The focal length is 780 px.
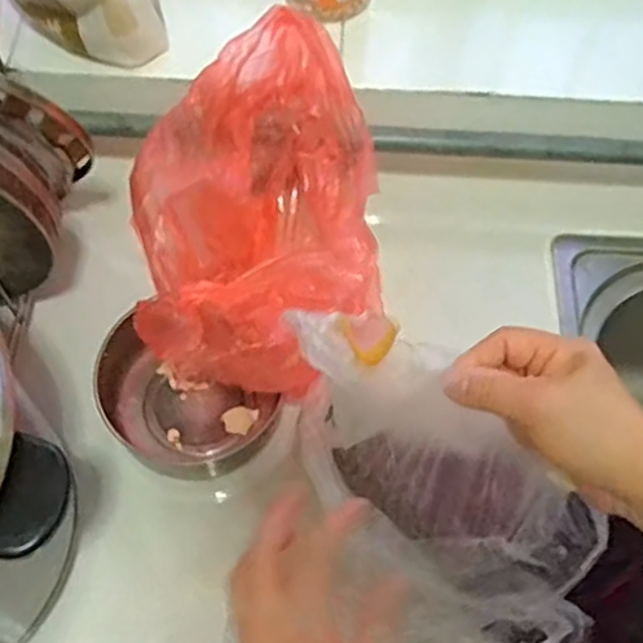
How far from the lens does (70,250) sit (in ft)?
2.394

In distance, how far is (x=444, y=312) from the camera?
71.5cm

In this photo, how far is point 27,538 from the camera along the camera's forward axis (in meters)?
0.419

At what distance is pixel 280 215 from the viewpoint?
680 mm

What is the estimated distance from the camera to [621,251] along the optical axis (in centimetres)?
74.2

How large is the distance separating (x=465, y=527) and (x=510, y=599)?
2.03 inches

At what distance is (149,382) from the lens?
65.3cm

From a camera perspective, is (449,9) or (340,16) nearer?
(340,16)

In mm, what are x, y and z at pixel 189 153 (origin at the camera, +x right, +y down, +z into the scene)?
(-105, -132, 633)

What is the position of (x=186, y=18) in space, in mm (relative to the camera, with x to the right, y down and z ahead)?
(-145, -321, 864)

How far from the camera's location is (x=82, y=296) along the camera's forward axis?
0.708 metres

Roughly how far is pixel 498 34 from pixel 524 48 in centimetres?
3.5

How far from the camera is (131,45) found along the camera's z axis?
693mm

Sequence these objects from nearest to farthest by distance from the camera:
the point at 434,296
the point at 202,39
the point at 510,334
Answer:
the point at 510,334, the point at 434,296, the point at 202,39

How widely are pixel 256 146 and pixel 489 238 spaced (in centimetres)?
23.8

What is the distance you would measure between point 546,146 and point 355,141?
0.183 metres

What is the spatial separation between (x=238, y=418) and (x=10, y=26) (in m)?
0.429

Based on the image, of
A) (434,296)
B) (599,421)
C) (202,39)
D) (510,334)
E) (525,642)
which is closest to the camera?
(599,421)

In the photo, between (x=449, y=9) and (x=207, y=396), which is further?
(x=449, y=9)

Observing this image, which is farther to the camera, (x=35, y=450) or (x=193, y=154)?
(x=193, y=154)

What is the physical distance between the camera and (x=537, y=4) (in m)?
0.870

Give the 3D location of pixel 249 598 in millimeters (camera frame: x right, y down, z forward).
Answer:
(-37, 142, 390)

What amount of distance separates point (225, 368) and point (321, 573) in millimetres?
192
